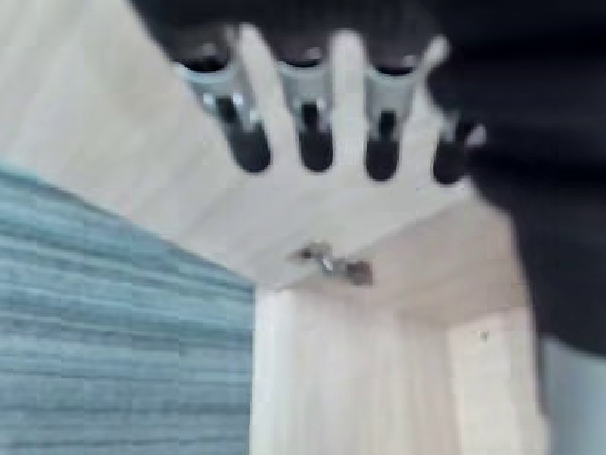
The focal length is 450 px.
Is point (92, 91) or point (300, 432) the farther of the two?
point (300, 432)

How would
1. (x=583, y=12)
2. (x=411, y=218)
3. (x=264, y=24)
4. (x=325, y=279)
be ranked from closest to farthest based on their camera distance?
1. (x=583, y=12)
2. (x=264, y=24)
3. (x=411, y=218)
4. (x=325, y=279)

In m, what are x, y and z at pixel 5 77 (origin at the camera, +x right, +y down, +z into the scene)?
(-0.200, -0.101, 0.359)

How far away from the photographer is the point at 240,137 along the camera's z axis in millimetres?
149

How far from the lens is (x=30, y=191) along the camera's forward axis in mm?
507

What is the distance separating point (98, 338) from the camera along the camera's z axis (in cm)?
48.8

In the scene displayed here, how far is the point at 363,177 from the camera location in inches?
14.23

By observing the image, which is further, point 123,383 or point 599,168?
point 123,383

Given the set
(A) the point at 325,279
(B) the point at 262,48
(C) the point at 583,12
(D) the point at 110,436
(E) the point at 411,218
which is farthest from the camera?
(A) the point at 325,279

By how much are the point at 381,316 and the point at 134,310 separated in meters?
0.319

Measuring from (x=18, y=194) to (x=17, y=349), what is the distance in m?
0.151

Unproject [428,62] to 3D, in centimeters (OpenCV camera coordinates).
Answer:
(3.4, -4.5, 12.3)

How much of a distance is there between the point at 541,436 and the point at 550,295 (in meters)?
0.628

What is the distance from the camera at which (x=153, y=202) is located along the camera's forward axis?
1.499ft

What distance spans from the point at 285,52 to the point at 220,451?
0.502m

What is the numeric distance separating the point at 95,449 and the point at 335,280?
290mm

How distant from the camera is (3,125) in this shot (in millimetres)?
407

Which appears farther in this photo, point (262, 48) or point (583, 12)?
point (262, 48)

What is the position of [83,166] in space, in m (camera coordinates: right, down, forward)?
(-0.184, -0.050, 0.431)

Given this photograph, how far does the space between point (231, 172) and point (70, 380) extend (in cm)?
25.9

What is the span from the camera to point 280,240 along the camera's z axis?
1.554ft

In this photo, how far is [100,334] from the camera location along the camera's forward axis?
49.1cm

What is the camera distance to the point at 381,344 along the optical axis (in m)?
0.621
